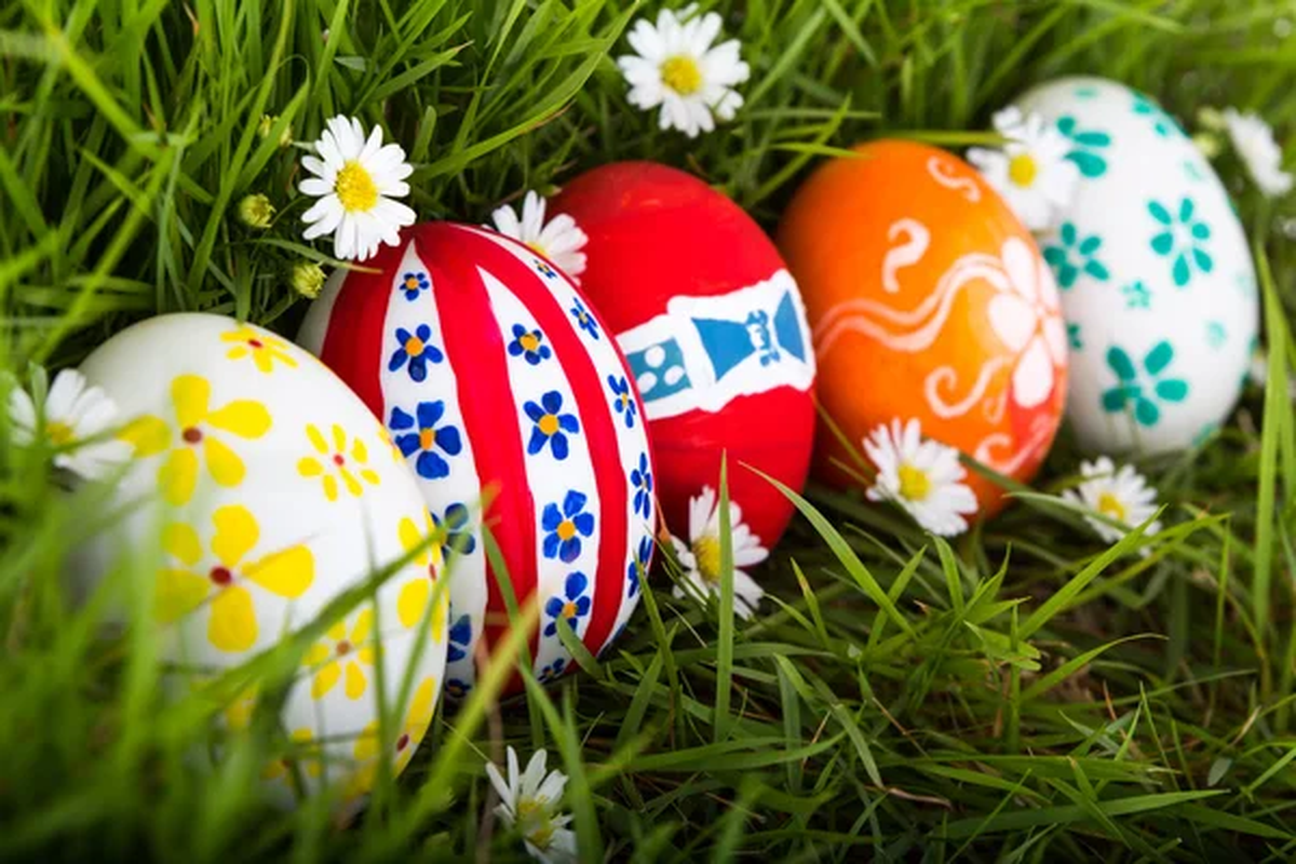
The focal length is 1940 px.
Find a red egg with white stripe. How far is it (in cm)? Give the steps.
Location: (502, 430)
Edges: (411, 232), (601, 646)
Size in pixels = √((601 − 411)² + (646 − 232)²) = 456 px
Actual size ≈ 5.4 cm
Distance = focal length × actual size / size in pixels = 1940 × 5.4 / 456 = 23.0 cm
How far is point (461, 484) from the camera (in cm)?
22.5
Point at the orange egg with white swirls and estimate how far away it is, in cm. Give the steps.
Location: (925, 309)
Edges: (847, 158), (1016, 478)
Size in pixels = √((1016 − 847)² + (478 − 158)²) = 362 px
Actual size ≈ 5.1 cm
Distance = focal length × actual size / size in pixels = 1940 × 5.1 / 362 = 27.3 cm
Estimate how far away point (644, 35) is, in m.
0.261
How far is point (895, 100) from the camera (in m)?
0.306
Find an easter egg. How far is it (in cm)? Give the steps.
Location: (273, 534)
Edges: (160, 318), (398, 767)
Size in pixels = √((398 − 160)² + (767 − 318)²) = 508 px
Actual size ≈ 5.4 cm
Distance = focal length × actual size / size in pixels = 1940 × 5.4 / 508 = 20.6 cm
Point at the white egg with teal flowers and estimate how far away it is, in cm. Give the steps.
Location: (1148, 273)
Edges: (1113, 83), (1173, 446)
Size in pixels = √((1173 − 1113)² + (446 − 83)²) = 368 px
Actual size ≈ 5.6 cm
Distance = focal length × actual size / size in pixels = 1940 × 5.6 / 368 = 29.5 cm
